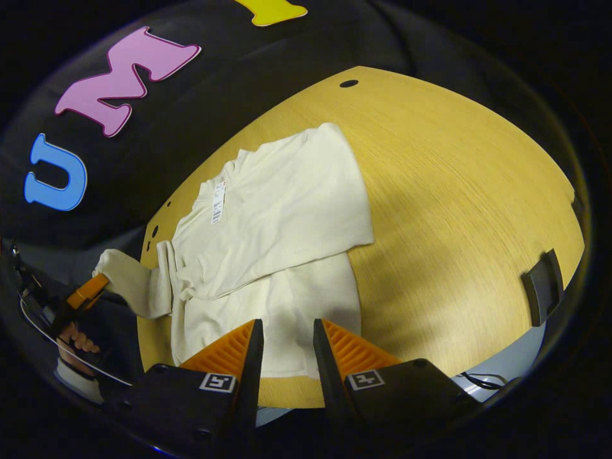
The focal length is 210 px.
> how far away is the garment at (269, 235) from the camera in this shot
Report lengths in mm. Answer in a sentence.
From the lens, the garment at (269, 235) is about 282 mm away.
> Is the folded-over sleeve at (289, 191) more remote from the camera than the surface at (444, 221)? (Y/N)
Y
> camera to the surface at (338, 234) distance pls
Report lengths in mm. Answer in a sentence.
The estimated depth of the surface at (338, 234) from the camera is 230 mm.
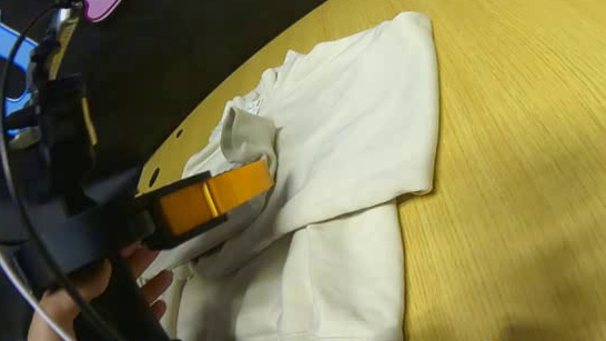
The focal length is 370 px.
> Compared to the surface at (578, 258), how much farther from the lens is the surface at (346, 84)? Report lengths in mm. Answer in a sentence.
The surface at (346, 84) sits deeper in the scene than the surface at (578, 258), by 232 mm.
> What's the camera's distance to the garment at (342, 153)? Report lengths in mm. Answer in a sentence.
The scene depth at the garment at (342, 153) is 310 mm.
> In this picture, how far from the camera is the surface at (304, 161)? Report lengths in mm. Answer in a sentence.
The picture puts the surface at (304, 161) at a depth of 355 mm.
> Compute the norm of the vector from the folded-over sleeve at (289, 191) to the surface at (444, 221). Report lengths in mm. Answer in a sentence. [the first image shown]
In the real scene, the folded-over sleeve at (289, 191) and the surface at (444, 221) are separated by 222 mm, point to point.
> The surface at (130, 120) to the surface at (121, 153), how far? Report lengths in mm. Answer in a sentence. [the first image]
The 3D distance between the surface at (130, 120) and the surface at (121, 153) comes to 134 mm.
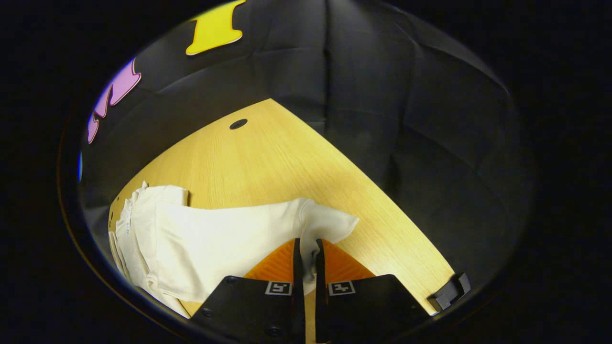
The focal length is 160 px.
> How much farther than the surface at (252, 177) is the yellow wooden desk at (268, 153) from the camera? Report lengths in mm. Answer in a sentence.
The depth offset of the yellow wooden desk at (268, 153) relative to the surface at (252, 177) is 35 mm.
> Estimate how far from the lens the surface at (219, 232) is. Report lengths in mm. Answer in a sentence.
The scene depth at the surface at (219, 232) is 161 mm.
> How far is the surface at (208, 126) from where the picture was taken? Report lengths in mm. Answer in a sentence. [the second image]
The scene depth at the surface at (208, 126) is 700 mm.
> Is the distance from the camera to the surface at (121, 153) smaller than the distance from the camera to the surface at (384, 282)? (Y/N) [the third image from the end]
N
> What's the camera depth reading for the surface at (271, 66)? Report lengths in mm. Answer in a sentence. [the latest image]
As far as I can tell, the surface at (271, 66) is 380 mm from the camera.
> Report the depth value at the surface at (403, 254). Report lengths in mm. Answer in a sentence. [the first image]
The picture puts the surface at (403, 254) at a depth of 201 mm.
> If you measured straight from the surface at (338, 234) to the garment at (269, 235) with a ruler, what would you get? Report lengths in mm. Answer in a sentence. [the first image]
The surface at (338, 234) and the garment at (269, 235) sit about 101 mm from each other.
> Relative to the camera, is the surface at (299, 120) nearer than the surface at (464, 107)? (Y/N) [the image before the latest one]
N
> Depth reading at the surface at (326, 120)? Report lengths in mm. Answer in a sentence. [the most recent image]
Relative to the camera, the surface at (326, 120) sits at a depth of 585 mm.
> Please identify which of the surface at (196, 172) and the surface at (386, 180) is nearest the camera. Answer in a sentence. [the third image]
Comparing the surface at (196, 172) and the surface at (386, 180), the smaller distance from the camera belongs to the surface at (196, 172).
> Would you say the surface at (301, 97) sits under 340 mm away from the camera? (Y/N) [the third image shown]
N
